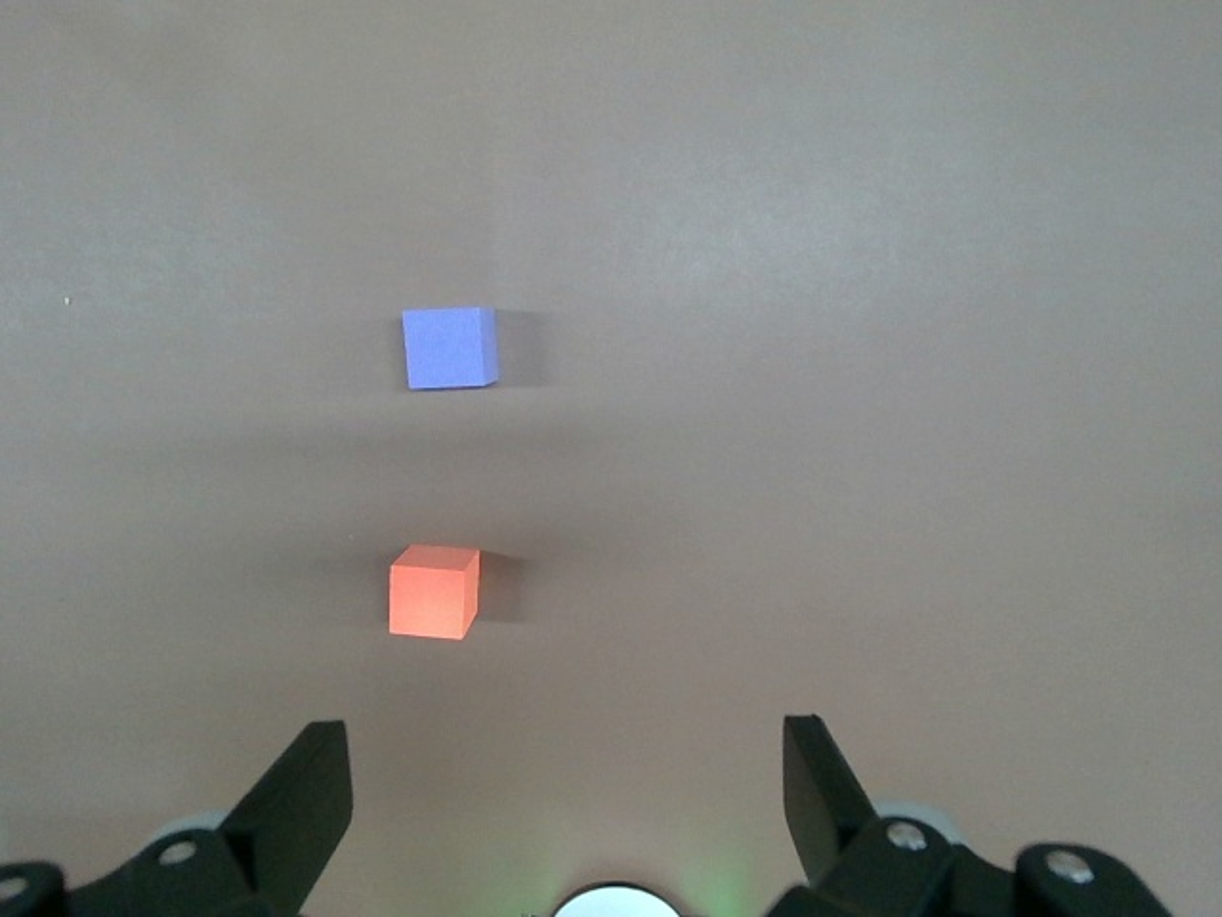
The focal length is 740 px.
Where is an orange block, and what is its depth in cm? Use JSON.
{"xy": [434, 581], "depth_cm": 60.4}
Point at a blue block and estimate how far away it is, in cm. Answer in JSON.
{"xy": [447, 342], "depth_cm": 56.4}
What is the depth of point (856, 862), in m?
0.100
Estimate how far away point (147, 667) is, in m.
0.695
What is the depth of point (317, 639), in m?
0.683
